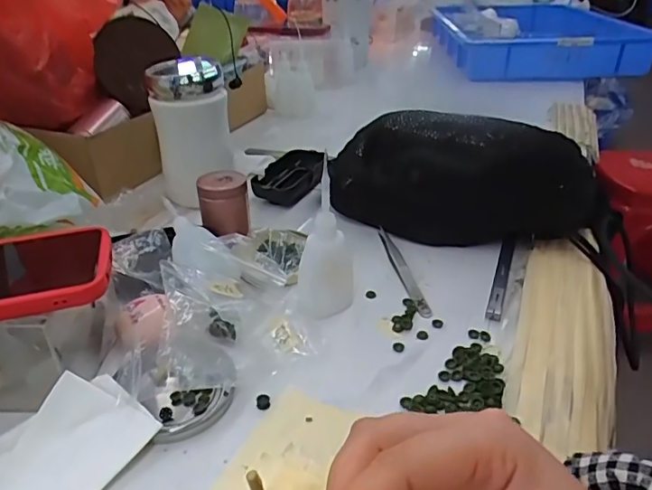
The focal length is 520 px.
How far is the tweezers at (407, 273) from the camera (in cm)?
45.3
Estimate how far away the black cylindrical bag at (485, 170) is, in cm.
49.0
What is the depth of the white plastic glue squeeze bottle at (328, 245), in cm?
38.2
